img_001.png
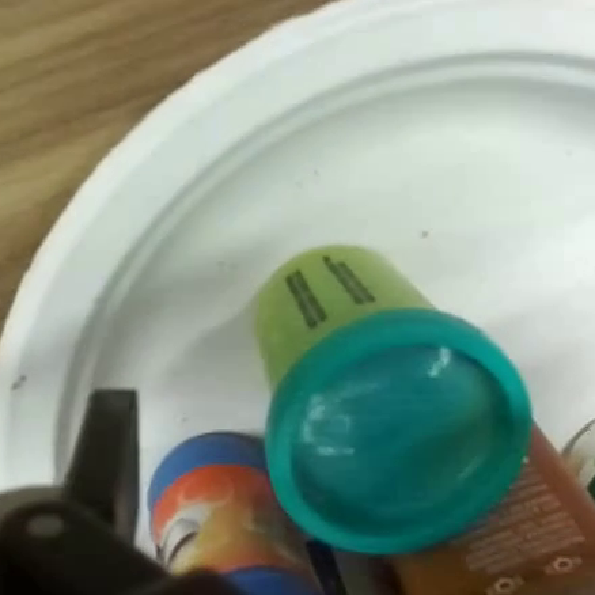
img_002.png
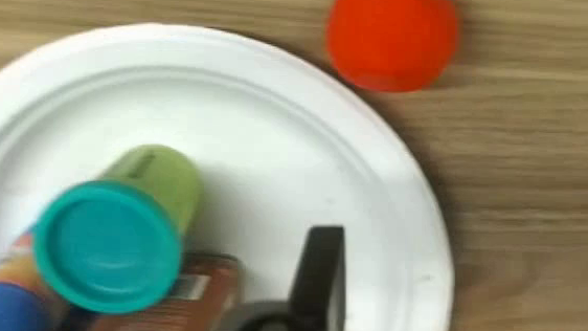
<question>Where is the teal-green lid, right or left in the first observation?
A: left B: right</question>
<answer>B</answer>
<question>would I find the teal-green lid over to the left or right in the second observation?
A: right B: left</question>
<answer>B</answer>
